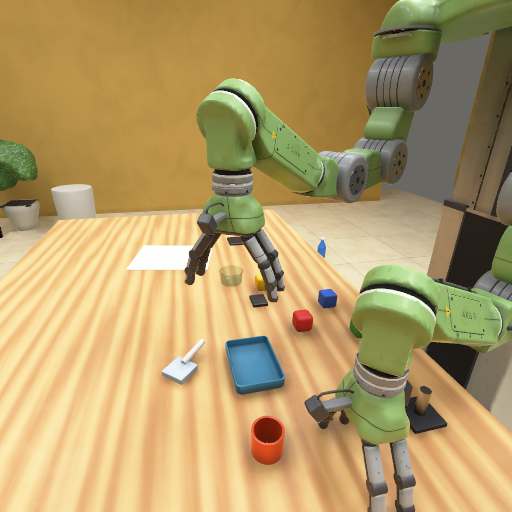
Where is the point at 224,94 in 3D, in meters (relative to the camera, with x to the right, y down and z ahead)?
(-0.039, -0.201, 0.412)

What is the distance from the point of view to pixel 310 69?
4.06 metres

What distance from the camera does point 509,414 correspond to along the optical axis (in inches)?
30.56

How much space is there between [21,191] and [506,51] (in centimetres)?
451.5

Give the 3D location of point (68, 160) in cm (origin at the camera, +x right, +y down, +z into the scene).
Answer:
(-216.1, -110.1, 381.0)

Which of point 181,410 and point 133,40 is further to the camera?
point 133,40

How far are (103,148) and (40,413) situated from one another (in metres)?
3.91

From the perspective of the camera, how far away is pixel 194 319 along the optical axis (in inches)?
30.95

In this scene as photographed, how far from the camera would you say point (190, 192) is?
429.0 cm

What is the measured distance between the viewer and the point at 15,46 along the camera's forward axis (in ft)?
10.85

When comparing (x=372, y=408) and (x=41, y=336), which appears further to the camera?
(x=41, y=336)

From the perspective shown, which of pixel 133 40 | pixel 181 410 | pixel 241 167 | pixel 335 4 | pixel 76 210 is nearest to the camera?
pixel 241 167

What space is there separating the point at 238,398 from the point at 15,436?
0.34m

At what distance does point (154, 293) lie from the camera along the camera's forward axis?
89.4cm

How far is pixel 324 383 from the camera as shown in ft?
1.99

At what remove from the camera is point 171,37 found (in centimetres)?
359.0

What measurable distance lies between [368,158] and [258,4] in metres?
3.95

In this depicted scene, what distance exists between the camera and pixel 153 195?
4.19 meters

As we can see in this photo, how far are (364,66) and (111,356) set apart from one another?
4.70 m

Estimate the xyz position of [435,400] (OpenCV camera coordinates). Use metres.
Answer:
(0.313, 0.252, 0.576)

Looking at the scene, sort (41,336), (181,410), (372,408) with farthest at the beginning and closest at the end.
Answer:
1. (41,336)
2. (181,410)
3. (372,408)

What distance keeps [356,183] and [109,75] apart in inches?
153.07
